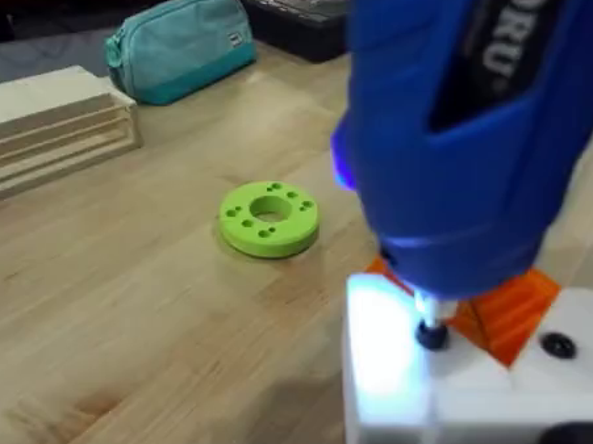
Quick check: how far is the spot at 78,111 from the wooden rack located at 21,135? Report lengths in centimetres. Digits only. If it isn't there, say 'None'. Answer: 6
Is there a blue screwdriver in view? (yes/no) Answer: yes
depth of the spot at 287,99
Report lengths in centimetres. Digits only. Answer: 64
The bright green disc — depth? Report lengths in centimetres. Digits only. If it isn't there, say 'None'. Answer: 44
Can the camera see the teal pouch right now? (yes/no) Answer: yes
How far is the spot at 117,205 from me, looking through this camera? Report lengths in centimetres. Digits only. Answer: 45
